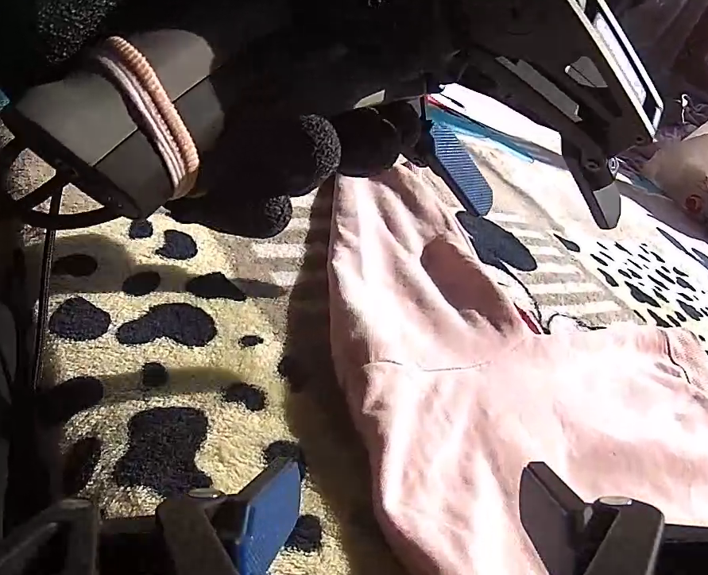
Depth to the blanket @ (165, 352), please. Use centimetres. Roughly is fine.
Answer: It's about 23 centimetres away.
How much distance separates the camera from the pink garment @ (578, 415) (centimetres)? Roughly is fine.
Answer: Around 29 centimetres.
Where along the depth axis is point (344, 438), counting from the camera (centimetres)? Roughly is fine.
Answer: I'd say 22 centimetres.
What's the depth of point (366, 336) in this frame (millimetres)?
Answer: Estimated at 247 millimetres.
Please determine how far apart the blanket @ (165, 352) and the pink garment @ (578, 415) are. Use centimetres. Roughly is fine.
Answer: The distance is about 20 centimetres.
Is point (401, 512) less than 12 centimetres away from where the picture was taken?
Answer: nope
